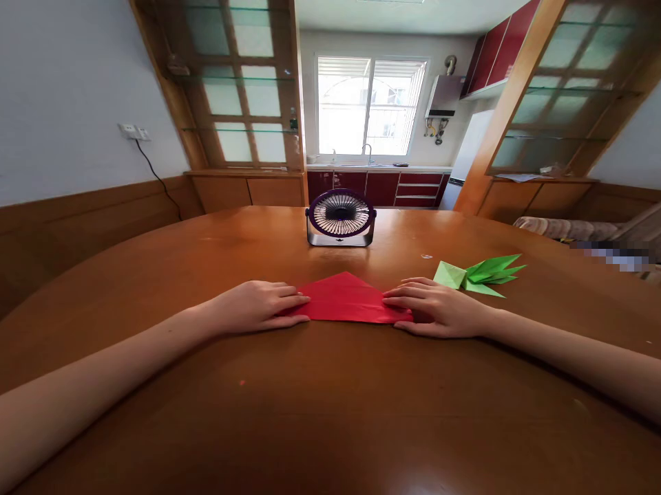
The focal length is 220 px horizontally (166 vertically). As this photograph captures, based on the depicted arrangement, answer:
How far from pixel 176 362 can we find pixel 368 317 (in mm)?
226

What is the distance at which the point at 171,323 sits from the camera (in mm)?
237

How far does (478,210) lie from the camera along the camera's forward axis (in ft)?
5.71

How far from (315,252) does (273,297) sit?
25.3cm

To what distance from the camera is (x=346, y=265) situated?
0.46m

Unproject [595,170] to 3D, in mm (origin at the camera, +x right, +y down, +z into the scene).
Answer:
(2210, -849, 1756)

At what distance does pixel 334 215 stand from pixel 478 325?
0.39m

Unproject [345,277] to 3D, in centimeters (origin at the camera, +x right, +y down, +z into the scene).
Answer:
(2.9, 7.4, 40.6)

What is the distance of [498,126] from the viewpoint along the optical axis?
1.57 meters

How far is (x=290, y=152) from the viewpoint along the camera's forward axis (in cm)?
185.3

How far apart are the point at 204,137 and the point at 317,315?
220.8 cm

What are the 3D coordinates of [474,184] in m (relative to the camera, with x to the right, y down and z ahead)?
(1.207, -0.708, 1.803)

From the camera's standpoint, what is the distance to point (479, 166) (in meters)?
1.77

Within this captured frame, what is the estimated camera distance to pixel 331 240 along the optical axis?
56.4 centimetres

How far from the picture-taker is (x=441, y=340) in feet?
0.87

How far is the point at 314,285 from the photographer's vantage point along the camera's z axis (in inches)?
15.06
